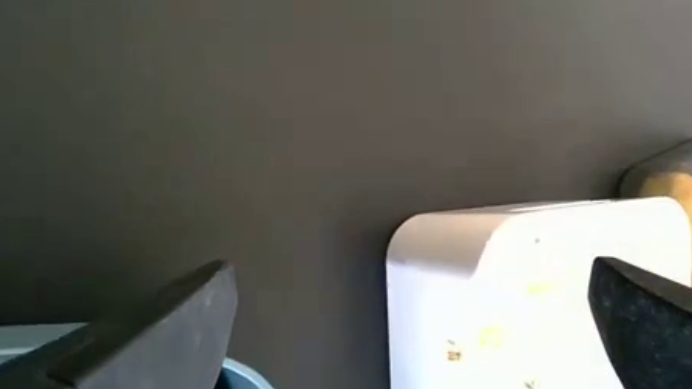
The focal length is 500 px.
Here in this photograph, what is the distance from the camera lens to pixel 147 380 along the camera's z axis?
0.238ft

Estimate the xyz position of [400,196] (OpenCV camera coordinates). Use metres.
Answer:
(0.030, 0.001, 0.266)

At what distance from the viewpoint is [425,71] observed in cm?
26.9

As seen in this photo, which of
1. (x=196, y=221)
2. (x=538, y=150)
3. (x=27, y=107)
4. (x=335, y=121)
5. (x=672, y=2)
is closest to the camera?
(x=27, y=107)

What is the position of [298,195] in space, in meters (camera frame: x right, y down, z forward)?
(-0.022, 0.000, 0.242)

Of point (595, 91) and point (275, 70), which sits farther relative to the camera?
point (595, 91)

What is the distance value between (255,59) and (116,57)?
2.27 inches

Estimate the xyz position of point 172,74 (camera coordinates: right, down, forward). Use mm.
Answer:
(-74, -51, 216)

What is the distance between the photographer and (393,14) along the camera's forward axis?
0.259m

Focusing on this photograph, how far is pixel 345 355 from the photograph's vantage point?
0.256 m

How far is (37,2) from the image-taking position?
0.195 meters

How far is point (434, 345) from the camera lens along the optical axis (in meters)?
0.223

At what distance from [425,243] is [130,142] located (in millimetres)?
136

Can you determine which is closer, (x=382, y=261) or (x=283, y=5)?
(x=283, y=5)

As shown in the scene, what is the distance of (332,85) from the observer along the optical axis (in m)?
0.247

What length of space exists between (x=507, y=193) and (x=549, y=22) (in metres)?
0.111

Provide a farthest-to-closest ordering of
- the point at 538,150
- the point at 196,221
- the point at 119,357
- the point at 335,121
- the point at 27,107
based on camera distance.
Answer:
the point at 538,150
the point at 335,121
the point at 196,221
the point at 27,107
the point at 119,357

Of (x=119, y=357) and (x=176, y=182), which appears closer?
(x=119, y=357)

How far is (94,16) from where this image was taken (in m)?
0.203

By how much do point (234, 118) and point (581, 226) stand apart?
165 mm

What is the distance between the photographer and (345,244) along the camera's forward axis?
0.832ft

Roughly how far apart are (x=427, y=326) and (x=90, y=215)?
151 millimetres
